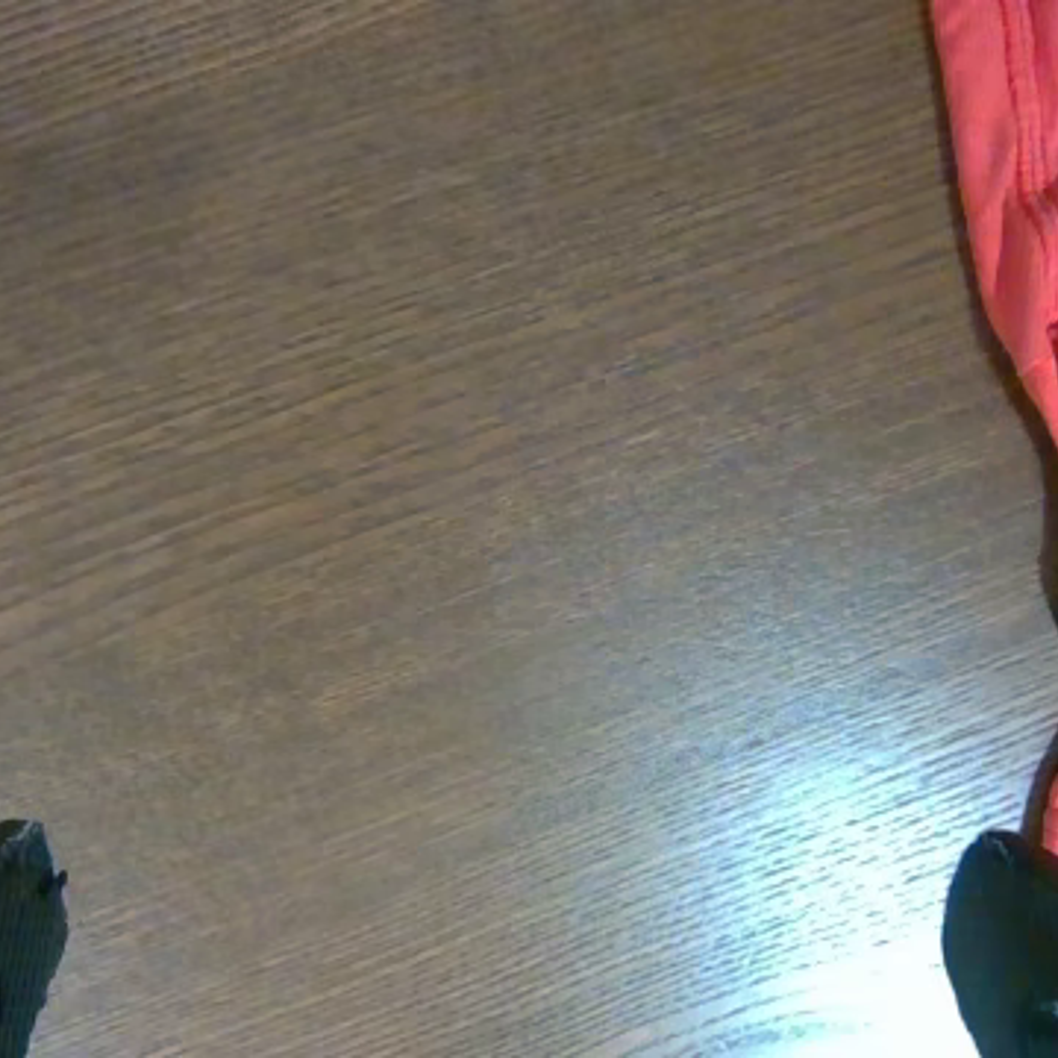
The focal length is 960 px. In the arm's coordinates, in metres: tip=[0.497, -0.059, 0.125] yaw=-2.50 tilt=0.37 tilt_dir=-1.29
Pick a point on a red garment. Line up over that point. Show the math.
Red garment: at (1056, 63)
Spot straight below the gripper: (429, 629)
Offset right in the picture ~ 0.148 m
Offset up in the picture ~ 0.134 m
Picture right, in the arm's axes = (cos(yaw), sin(yaw)) = (cos(-2.50), sin(-2.50)) = (-0.801, -0.598)
Picture up, in the arm's axes = (-sin(yaw), cos(yaw)) = (0.598, -0.801)
Move = offset right * picture right + offset up * picture up = 0.148 * (-0.801, -0.598) + 0.134 * (0.598, -0.801) = (-0.038, -0.196) m
Target = tip + move = (0.497, -0.059) + (-0.038, -0.196) = (0.459, -0.255) m
Length of the move = sqrt((-0.038)**2 + (-0.196)**2) = 0.200 m
Lined up already (within 0.02 m)? 0.200 >= 0.02, so no
